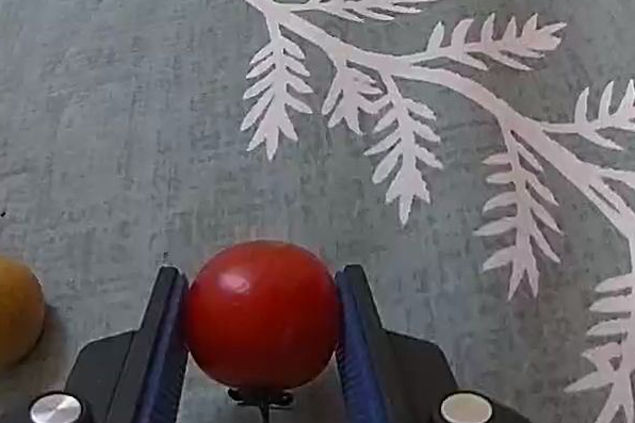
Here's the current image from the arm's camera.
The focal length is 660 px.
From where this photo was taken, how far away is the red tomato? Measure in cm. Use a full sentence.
Looking through the camera, the red tomato is about 10.5cm away.

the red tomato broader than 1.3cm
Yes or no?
yes

